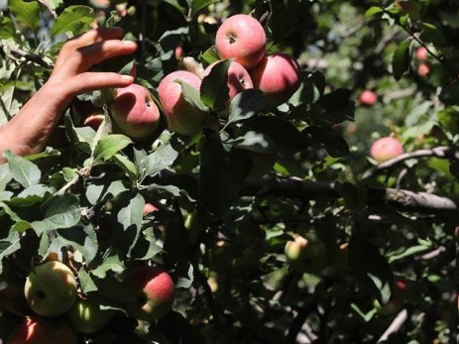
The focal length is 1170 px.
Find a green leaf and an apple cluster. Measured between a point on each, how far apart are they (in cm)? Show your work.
Green leaf: at (285, 7), depth ≈ 122.8 cm
Apple cluster: at (240, 79), depth ≈ 120.2 cm
Difference in the image plane ≈ 9.1 cm
Depth difference = 122.8 − 120.2 = 2.6 cm
Straight-line distance = √(difference in the image plane² + depth difference²) = √(9.1² + 2.6²) = 9.5 cm
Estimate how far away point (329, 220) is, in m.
1.543
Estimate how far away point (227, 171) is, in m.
1.177
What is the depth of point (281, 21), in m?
1.239
